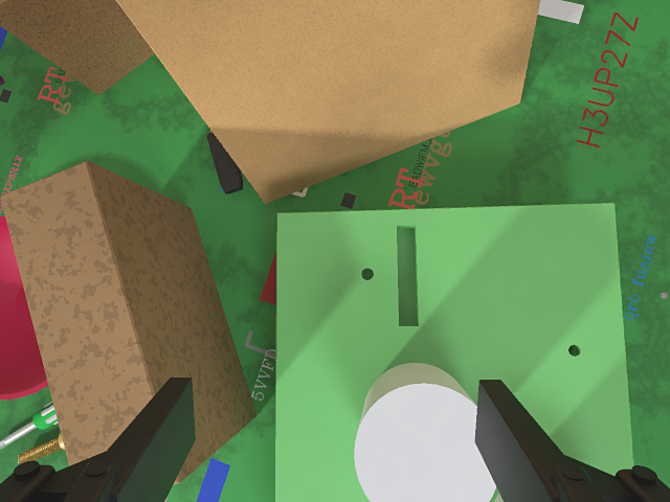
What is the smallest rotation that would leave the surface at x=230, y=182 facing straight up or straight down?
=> Approx. 5°.
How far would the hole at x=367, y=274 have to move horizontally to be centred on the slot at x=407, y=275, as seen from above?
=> Approx. 2.0 centimetres.
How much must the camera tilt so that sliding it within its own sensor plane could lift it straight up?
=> Approx. 81°.
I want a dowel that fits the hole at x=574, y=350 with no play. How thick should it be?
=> Approx. 0.6 centimetres.
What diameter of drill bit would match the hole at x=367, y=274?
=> Approx. 0.6 centimetres.
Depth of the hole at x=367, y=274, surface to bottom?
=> Approx. 1.0 centimetres.
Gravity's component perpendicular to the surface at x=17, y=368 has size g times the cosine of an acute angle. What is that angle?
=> Approx. 40°.
